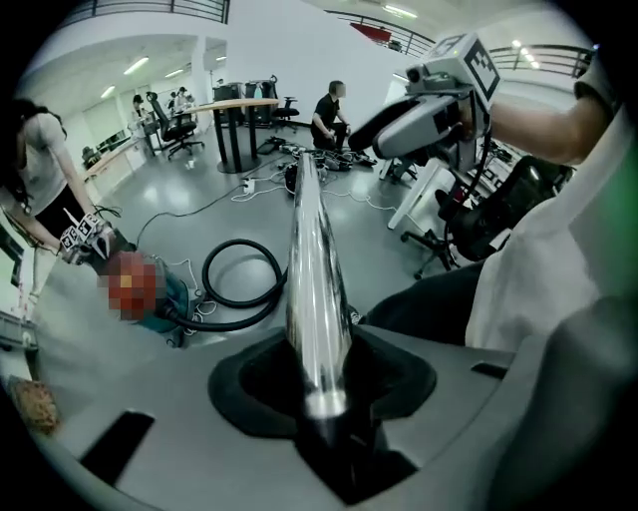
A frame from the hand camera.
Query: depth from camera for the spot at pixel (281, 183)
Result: 4.9 feet
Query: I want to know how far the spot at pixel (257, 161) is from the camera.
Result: 5.6 feet
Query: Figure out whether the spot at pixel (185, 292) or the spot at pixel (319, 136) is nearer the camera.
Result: The spot at pixel (185, 292)
